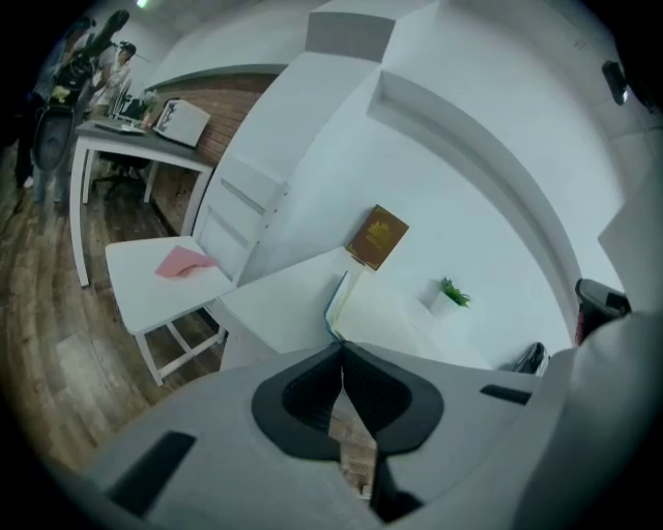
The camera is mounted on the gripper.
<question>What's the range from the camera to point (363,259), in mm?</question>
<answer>633 mm.</answer>
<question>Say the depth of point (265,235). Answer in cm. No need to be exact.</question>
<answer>55 cm.</answer>
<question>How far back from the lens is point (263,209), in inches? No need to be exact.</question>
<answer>20 in.</answer>
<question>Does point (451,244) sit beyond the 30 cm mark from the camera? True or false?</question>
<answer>True.</answer>
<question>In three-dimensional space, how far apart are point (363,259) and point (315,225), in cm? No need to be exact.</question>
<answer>26 cm.</answer>
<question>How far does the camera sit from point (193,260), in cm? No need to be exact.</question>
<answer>51 cm.</answer>
